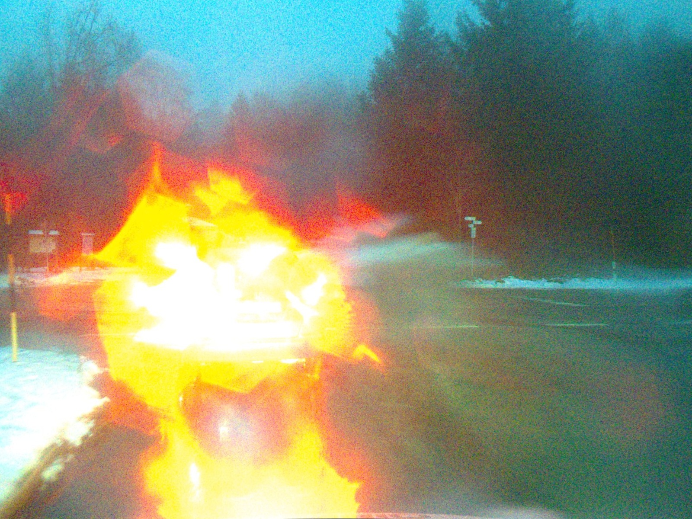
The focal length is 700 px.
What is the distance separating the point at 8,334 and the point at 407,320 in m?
8.30

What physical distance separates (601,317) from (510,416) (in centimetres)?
973

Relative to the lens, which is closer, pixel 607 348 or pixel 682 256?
pixel 607 348

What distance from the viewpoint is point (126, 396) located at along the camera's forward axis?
699 cm

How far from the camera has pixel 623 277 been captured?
33832mm

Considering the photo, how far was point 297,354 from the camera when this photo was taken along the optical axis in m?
7.81

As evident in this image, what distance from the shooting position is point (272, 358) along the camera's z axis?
772 cm

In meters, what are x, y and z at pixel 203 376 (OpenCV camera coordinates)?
(-1.56, 1.23, 7.67)

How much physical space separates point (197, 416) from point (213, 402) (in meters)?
0.21

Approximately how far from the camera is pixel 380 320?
1490 centimetres

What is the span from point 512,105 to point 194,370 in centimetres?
4092

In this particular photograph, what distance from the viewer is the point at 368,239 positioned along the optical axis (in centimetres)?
4700

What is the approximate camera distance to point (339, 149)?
155 feet

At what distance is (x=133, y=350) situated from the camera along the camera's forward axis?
34.6 feet

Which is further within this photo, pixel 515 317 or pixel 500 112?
pixel 500 112

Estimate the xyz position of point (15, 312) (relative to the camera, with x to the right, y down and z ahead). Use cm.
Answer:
(-387, 60, 814)

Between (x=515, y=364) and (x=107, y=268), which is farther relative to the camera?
(x=107, y=268)

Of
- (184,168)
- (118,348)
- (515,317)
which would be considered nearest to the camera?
(118,348)

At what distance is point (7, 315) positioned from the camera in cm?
795

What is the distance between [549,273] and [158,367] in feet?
91.0

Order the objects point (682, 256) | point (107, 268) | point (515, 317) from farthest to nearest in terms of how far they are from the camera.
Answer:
point (107, 268) > point (682, 256) > point (515, 317)

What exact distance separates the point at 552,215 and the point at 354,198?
13682 millimetres

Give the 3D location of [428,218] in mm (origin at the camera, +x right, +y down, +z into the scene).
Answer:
(5571, -2640, 47356)
